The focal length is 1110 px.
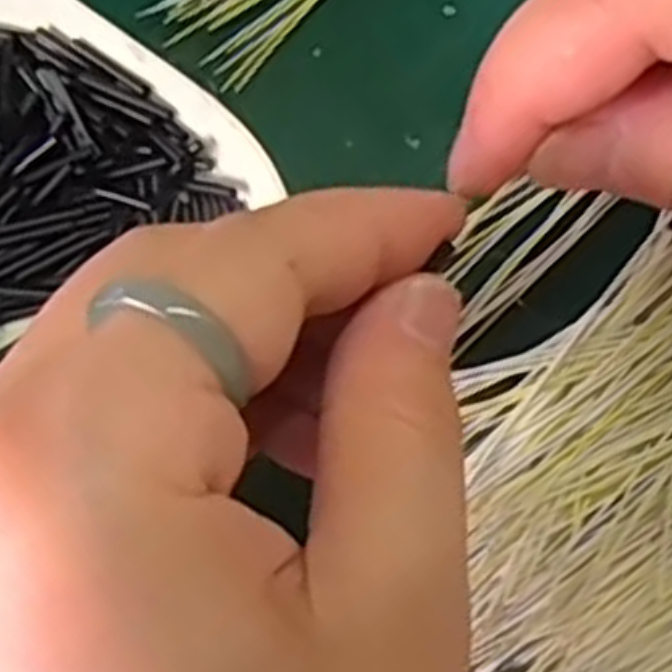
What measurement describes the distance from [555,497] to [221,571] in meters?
0.098

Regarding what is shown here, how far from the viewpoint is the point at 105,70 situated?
0.226 meters

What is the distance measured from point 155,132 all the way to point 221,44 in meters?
0.032

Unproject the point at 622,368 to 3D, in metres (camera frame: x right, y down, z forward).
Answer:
(0.052, 0.006, 0.201)

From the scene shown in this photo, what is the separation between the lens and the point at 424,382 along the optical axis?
0.477 ft

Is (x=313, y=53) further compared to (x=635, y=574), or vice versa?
(x=313, y=53)

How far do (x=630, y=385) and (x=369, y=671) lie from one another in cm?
9.8

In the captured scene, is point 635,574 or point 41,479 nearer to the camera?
point 41,479

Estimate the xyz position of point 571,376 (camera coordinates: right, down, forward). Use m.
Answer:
(0.044, 0.007, 0.206)

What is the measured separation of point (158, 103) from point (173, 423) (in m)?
0.126

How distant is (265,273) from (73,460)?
0.109ft

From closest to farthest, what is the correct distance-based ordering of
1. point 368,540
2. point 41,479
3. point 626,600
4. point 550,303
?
point 41,479
point 368,540
point 626,600
point 550,303

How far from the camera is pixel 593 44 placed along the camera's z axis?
13.4 cm

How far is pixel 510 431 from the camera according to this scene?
0.668 feet

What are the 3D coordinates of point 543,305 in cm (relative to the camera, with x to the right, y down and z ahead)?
(4.2, -0.6, 22.2)

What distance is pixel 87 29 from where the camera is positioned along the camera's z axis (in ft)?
0.746

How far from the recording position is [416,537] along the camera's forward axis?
13.1 cm

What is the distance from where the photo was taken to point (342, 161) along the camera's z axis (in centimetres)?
23.6

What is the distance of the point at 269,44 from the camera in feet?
0.792

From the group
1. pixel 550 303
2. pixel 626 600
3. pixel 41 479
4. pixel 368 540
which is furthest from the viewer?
pixel 550 303

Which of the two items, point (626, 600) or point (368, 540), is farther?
point (626, 600)

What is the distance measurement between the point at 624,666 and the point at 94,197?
134 mm

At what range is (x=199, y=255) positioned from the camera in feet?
0.417
